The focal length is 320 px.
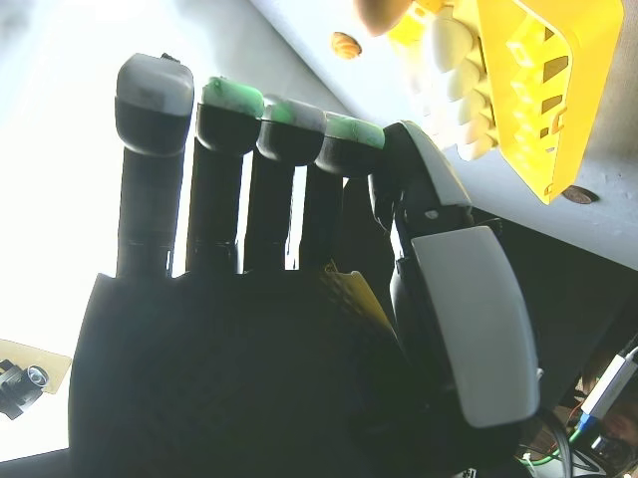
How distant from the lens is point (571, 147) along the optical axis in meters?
0.264

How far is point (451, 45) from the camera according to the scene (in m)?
0.251

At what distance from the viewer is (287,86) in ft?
1.758

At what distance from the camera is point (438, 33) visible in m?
0.247
